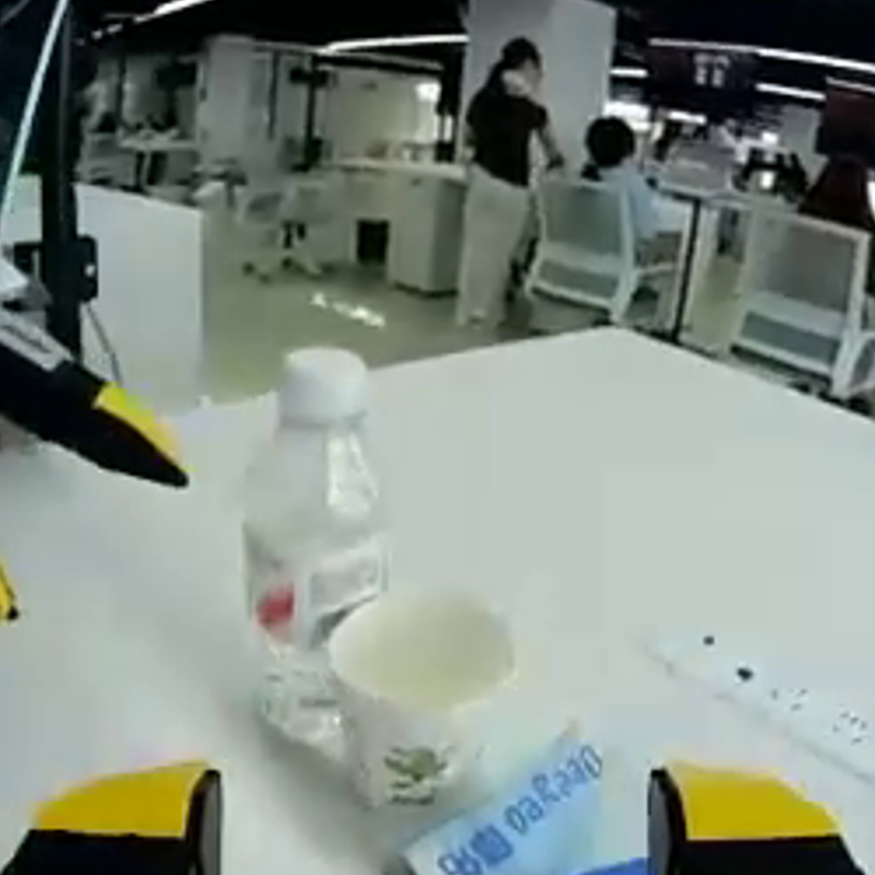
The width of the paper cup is 2.3 inches.
